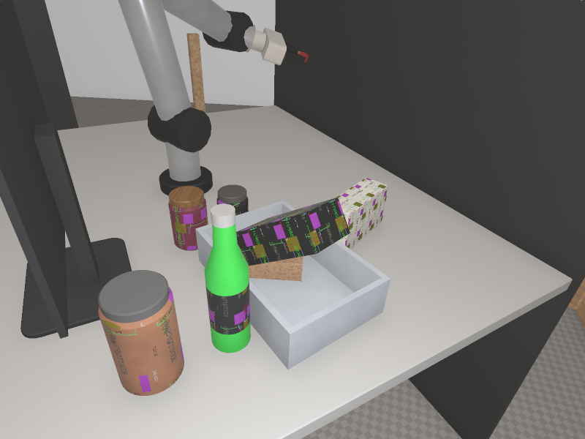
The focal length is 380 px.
The jar at (142, 331) and the monitor at (46, 203) sit about 22 centimetres from each other.
Seen from the camera, the jar at (142, 331) lies at a depth of 44 centimetres.
The range from the camera to the box at (363, 209) is 77 centimetres.
The camera's distance to the monitor at (46, 203) comes out to 50 centimetres.
The photo places the spot at (229, 16) at a depth of 102 centimetres.
Between the spot at (232, 368) and the spot at (280, 301), the nearer to the camera turns out to be the spot at (232, 368).
Seen from the camera, the spot at (155, 315) lies at a depth of 45 centimetres.
